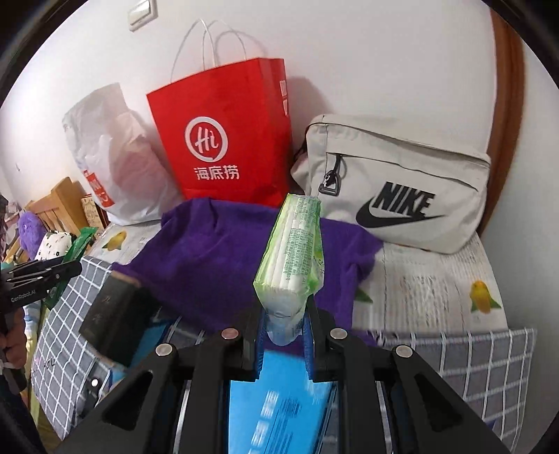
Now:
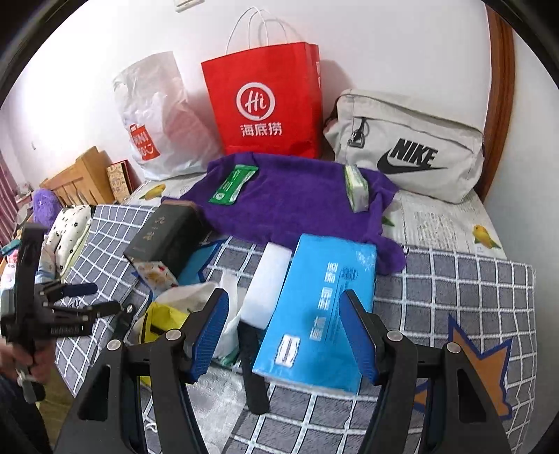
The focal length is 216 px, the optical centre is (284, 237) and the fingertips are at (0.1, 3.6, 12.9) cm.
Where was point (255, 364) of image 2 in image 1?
out of view
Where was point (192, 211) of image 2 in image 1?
[136, 289]
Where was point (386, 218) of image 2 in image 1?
[363, 291]
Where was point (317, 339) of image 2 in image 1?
out of view
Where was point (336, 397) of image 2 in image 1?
out of view
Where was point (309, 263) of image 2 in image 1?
[248, 388]
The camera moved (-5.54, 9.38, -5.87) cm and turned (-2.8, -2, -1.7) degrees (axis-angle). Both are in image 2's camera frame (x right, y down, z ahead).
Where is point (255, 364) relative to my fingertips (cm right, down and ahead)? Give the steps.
Same point in image 1: out of view, so can't triangulate
Estimated depth: about 15.4 cm
Right of the camera: about -2.3 cm
Down from the camera: about 10.4 cm
From the fingertips = (right, down, depth) - fingertips = (-2.3, 10.4, 15.4) - (0.1, 3.6, 12.9) = (-2.4, 6.8, 2.5) cm
Would closing now pinch that exact spot? no
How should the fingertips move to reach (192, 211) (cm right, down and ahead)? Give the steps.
Same point in image 1: (136, 289)
Lens distortion: too large to triangulate
Estimated depth: about 30.2 cm
Right of the camera: about -13.8 cm
Down from the camera: about -3.9 cm
From the fingertips = (right, down, depth) - fingertips = (-13.8, -3.9, 30.2) - (0.1, 3.6, 12.9) = (-13.9, -7.5, 17.3) cm
Would closing now pinch that exact spot? no
